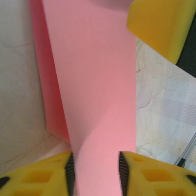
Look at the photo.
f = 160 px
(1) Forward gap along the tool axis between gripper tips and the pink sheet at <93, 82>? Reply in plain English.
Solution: Along the tool axis, the pink sheet at <93, 82> sits beyond the tool tip by 3.6 cm.
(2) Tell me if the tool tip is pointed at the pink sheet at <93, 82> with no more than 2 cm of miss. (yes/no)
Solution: no
